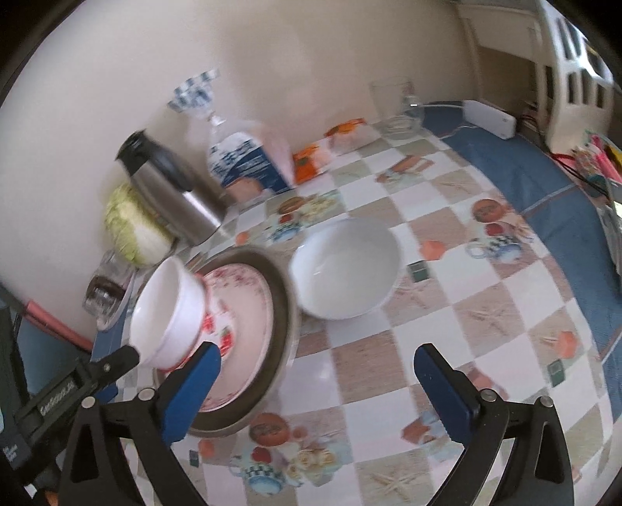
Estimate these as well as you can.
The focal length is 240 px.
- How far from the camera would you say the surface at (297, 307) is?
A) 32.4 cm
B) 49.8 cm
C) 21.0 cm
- C) 21.0 cm
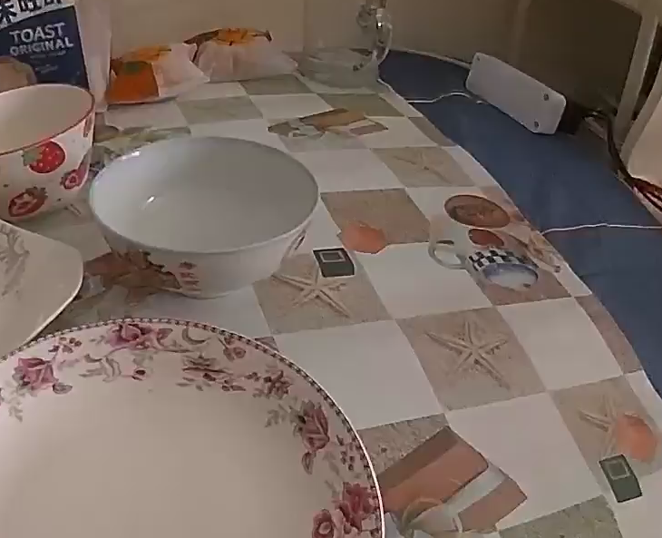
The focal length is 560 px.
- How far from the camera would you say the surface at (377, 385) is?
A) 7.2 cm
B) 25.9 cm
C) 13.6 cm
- B) 25.9 cm
